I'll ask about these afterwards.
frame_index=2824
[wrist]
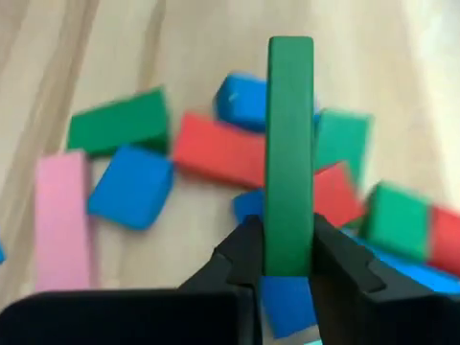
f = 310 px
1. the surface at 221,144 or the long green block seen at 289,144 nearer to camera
the long green block seen at 289,144
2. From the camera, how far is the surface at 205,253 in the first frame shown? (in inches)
6.6 inches
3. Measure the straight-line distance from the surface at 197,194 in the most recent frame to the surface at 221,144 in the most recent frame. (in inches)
1.3 inches
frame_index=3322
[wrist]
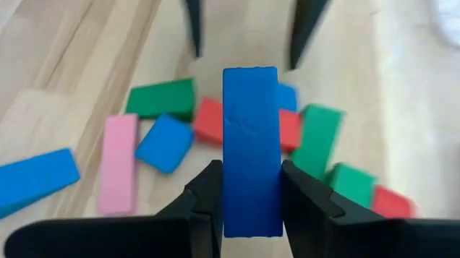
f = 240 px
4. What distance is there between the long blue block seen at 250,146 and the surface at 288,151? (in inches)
3.9 inches
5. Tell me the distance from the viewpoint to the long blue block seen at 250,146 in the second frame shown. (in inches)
4.0 inches
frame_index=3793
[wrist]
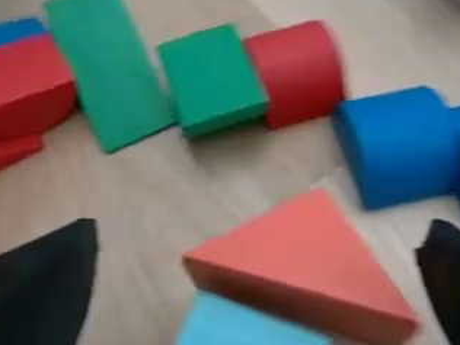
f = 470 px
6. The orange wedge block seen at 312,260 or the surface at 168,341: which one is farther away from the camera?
the surface at 168,341
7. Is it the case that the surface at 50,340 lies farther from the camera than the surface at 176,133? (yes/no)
no
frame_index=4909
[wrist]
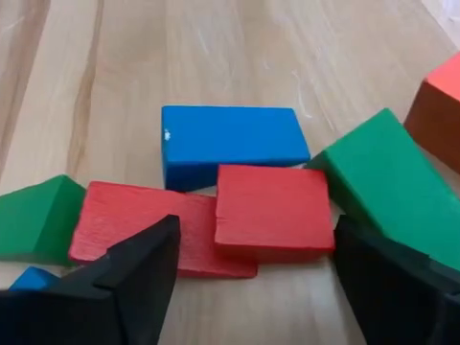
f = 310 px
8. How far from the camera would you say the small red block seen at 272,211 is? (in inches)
4.0 inches
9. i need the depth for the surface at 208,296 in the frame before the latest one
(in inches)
5.0 inches
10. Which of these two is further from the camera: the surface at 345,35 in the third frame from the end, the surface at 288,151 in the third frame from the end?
the surface at 345,35 in the third frame from the end
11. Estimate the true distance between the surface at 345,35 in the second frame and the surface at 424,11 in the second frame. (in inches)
4.4 inches
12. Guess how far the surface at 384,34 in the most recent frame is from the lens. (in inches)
6.3 inches
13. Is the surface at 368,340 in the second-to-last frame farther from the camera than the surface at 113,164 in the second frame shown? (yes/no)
no
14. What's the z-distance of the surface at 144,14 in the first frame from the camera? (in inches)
9.1 inches
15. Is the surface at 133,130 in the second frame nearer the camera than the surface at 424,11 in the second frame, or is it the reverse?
the surface at 133,130 in the second frame
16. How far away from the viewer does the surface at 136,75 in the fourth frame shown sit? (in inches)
7.1 inches
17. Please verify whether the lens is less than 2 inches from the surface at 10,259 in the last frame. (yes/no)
no
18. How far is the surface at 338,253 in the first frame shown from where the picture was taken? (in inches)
2.9 inches
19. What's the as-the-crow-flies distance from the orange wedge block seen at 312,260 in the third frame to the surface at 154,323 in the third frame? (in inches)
2.2 inches
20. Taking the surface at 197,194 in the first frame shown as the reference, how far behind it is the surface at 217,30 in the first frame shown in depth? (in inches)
1.8 inches
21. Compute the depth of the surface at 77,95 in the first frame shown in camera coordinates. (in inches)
8.1 inches
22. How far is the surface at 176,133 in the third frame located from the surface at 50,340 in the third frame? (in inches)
4.1 inches
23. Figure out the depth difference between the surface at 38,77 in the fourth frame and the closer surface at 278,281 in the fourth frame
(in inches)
3.4 inches
